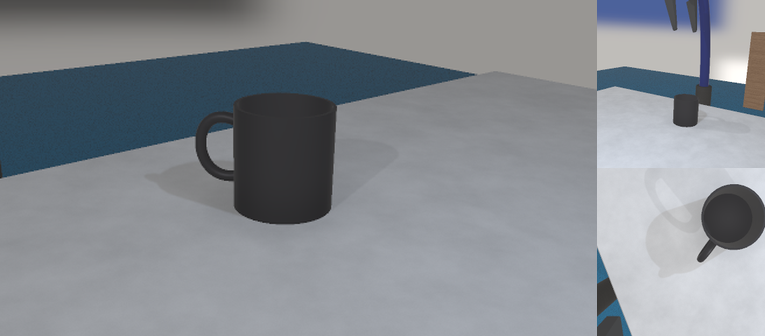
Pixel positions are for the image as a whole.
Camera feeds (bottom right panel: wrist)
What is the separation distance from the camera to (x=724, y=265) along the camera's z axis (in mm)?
440

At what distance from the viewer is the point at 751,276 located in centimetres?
43.8

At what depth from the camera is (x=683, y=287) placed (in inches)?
17.69

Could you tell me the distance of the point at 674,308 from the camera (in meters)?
0.455

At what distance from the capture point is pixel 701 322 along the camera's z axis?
0.454m
